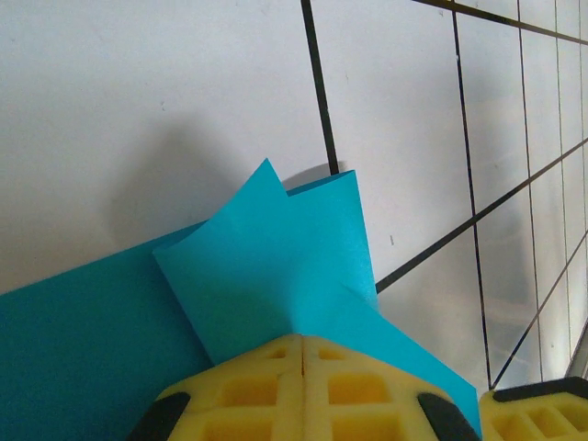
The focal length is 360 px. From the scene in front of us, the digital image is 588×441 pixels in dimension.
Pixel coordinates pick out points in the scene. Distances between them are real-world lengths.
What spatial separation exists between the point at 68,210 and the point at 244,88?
0.156 feet

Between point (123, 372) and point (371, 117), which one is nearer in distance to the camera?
point (123, 372)

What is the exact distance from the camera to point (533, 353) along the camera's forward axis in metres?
0.262

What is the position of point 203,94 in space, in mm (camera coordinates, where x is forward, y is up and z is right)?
(79, 28, -19)

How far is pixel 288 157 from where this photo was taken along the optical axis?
97 millimetres

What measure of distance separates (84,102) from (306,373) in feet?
0.213

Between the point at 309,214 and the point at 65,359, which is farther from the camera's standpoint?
the point at 309,214

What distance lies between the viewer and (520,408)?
4.92 inches

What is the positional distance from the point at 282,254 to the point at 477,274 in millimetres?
140

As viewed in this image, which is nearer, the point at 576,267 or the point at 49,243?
the point at 49,243

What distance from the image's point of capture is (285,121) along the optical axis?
0.314 ft

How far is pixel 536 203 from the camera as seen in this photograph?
0.260m

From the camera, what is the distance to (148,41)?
0.071 m

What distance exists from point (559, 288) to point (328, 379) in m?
0.337

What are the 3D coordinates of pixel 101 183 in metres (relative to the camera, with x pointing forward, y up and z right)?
(0.066, 0.007, -0.035)

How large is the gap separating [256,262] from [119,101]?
43 mm

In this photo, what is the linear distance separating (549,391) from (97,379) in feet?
0.486

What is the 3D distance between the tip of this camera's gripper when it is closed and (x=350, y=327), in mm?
19

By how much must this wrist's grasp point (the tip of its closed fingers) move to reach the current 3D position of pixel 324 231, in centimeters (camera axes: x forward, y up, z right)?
(0.6, 3.2, 0.7)

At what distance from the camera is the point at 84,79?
6.4cm

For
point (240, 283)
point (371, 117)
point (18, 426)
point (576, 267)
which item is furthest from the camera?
point (576, 267)

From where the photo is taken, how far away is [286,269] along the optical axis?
0.090 meters

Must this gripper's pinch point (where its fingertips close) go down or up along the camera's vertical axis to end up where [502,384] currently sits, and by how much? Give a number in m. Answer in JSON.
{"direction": "down", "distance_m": 0.063}

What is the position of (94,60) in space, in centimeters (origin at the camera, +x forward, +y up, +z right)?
(6.5, 2.9, -3.6)

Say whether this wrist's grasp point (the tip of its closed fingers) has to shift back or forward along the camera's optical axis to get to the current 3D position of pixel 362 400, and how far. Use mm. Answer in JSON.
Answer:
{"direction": "back", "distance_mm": 20}

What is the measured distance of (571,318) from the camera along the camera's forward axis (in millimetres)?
351

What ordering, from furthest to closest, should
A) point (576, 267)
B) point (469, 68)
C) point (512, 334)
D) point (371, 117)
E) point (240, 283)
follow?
point (576, 267) → point (512, 334) → point (469, 68) → point (371, 117) → point (240, 283)
